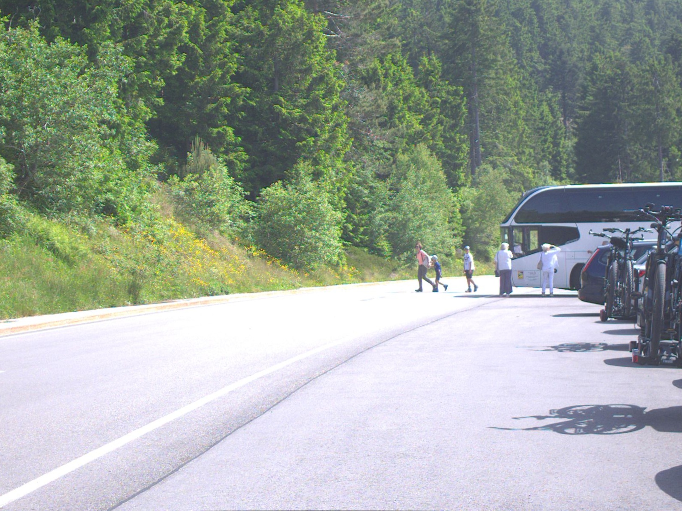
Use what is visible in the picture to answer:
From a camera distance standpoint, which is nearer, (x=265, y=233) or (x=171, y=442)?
(x=171, y=442)

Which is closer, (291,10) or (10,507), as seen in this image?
(10,507)

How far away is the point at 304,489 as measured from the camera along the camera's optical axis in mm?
8629

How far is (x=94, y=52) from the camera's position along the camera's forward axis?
43.6 metres

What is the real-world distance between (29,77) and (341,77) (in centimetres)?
3341

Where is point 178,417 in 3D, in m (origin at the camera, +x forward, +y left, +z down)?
(12.37, 1.38, 1.37)

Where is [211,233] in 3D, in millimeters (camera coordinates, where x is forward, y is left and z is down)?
(56879, 5067, -857)

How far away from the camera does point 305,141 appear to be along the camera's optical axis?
71695 mm

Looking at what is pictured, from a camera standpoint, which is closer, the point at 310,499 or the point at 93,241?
the point at 310,499

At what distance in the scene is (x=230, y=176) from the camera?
61.7 metres

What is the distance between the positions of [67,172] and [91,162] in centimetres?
98

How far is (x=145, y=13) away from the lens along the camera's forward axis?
175 ft

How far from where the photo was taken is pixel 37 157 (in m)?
44.3

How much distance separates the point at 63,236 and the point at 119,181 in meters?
7.15

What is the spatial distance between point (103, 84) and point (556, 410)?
34.1 meters

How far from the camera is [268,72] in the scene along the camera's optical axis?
7179cm

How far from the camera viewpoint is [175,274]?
4673 cm

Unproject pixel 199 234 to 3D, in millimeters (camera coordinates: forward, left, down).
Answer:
(55477, 5380, -781)

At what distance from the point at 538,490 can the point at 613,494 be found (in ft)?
1.43

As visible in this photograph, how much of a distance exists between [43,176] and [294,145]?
2818cm

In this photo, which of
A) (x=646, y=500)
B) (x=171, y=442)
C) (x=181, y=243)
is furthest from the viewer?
(x=181, y=243)

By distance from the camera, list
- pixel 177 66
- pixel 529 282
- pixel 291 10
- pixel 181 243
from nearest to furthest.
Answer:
pixel 529 282
pixel 181 243
pixel 177 66
pixel 291 10

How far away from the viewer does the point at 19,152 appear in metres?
43.6
